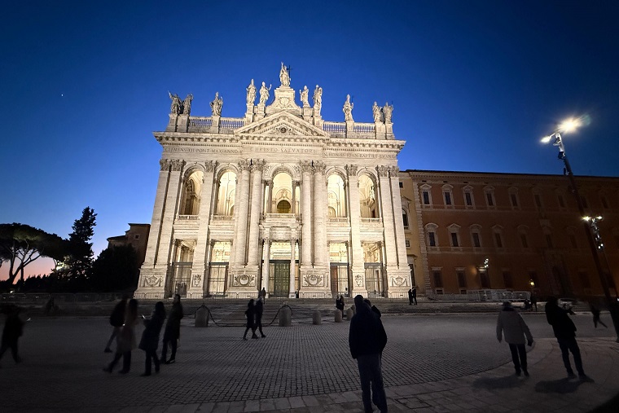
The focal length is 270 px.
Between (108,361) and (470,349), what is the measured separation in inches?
378

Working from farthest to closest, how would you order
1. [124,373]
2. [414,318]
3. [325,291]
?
[325,291] > [414,318] > [124,373]

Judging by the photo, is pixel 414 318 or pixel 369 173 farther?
pixel 369 173

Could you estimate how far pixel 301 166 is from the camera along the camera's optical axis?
94.5 feet

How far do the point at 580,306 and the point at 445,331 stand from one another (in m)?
19.7

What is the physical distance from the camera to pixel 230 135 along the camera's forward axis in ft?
95.0

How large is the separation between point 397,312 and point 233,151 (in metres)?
22.3

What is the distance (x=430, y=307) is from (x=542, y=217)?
25089mm

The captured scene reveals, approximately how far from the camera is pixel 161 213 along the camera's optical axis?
2661 centimetres

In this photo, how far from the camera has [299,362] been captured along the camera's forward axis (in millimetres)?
6562

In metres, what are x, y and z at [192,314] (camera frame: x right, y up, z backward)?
(-7.23, -6.70, -16.73)

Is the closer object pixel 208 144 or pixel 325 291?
pixel 325 291

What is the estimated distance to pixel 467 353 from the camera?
23.2ft

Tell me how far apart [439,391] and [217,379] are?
4.13 metres

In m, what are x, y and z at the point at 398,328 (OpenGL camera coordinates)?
(3.92, -5.37, -11.90)

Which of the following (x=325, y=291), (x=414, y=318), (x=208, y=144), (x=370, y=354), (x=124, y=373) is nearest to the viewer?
(x=370, y=354)

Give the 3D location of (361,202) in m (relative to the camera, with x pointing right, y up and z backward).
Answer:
(6.75, 0.53, -35.31)

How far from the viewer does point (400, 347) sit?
816cm

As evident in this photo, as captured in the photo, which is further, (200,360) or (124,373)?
(200,360)

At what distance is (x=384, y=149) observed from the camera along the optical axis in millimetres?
30531

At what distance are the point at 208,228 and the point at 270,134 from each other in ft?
38.2

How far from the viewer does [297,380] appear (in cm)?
523

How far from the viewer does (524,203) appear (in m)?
33.3
